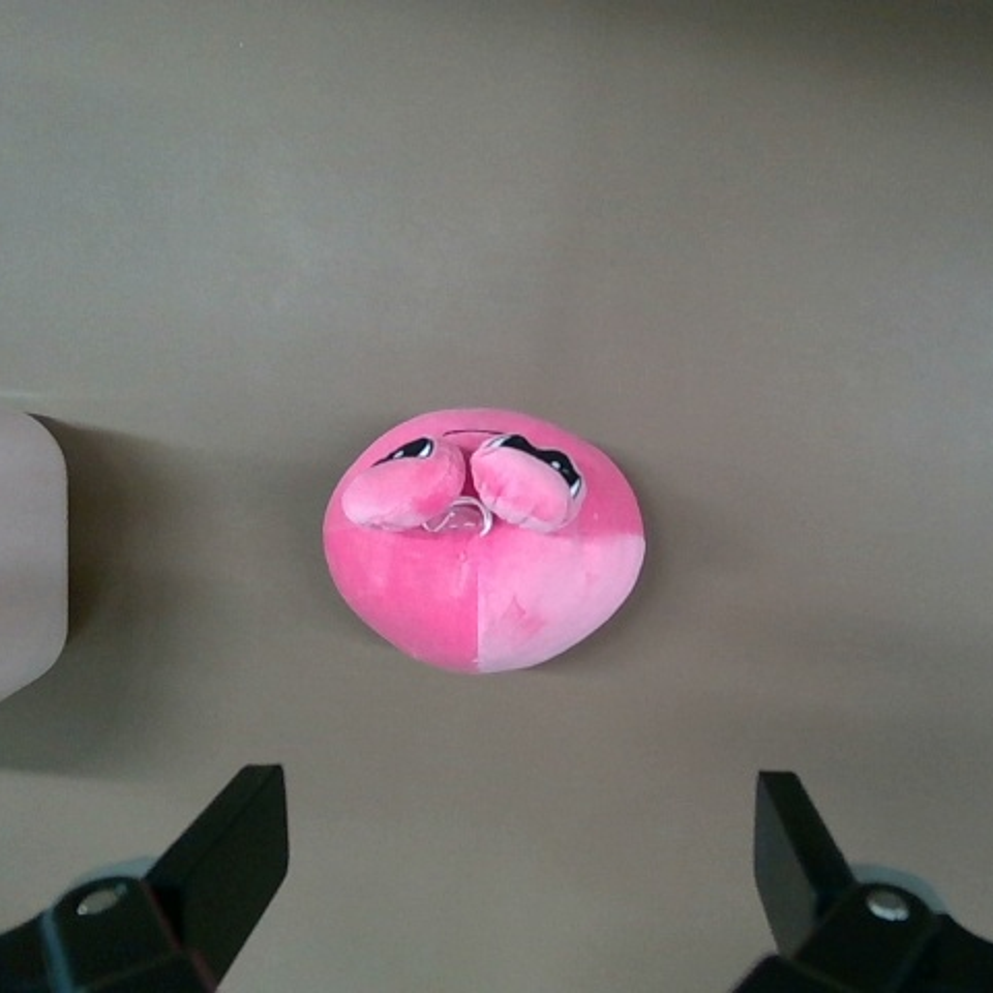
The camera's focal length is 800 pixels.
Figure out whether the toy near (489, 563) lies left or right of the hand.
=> left
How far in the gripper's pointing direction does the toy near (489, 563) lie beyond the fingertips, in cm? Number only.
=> 25.5
